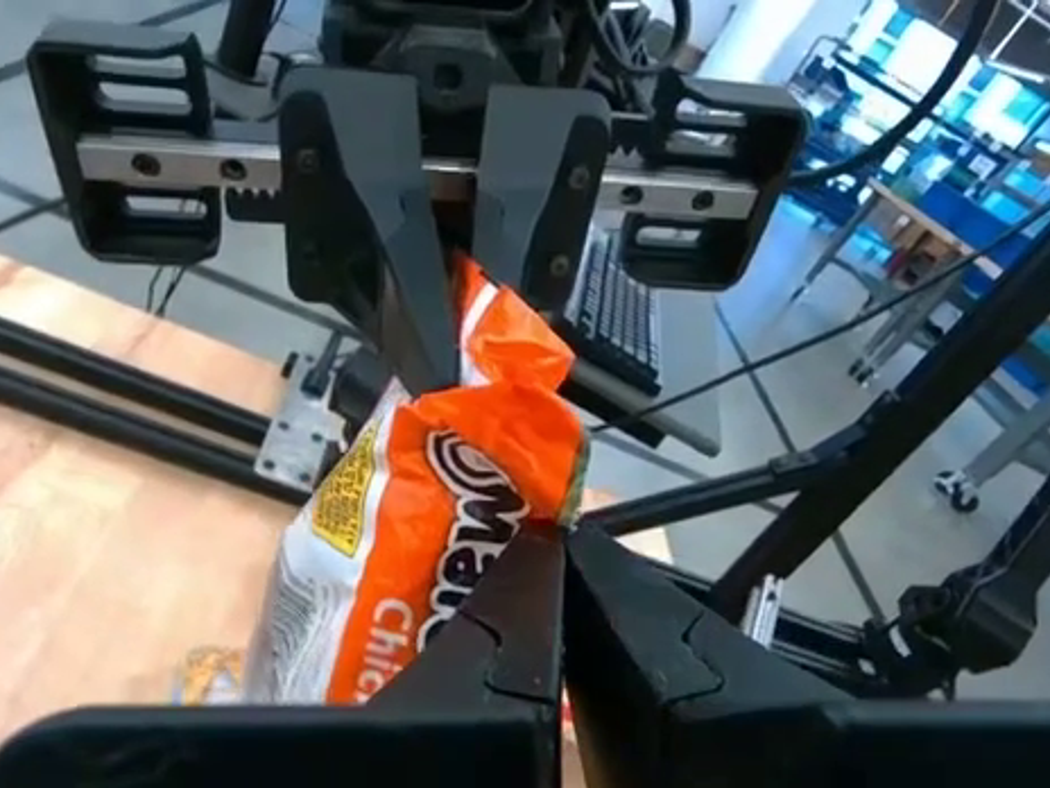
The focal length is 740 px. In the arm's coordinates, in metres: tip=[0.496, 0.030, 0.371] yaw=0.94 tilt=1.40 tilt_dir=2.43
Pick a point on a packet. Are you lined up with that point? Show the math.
Packet: at (428, 521)
Spot straight below the gripper: (548, 543)
Offset right in the image ≈ -0.018 m
Offset up in the image ≈ 0.002 m
Image right, in the arm's axes = (cos(yaw), sin(yaw)) = (cos(0.94), sin(0.94)) = (0.590, 0.808)
Image up, in the arm's axes = (-sin(yaw), cos(yaw)) = (-0.808, 0.590)
Move = offset right × image right + offset up × image up = -0.018 × (0.590, 0.808) + 0.002 × (-0.808, 0.590) = (-0.012, -0.013) m
New position = tip + move = (0.496, 0.030) + (-0.012, -0.013) = (0.484, 0.017) m
Length of the move = √((-0.012)² + (-0.013)²) = 0.018 m
Lined up (within 0.02 m)? 0.018 < 0.02, so yes
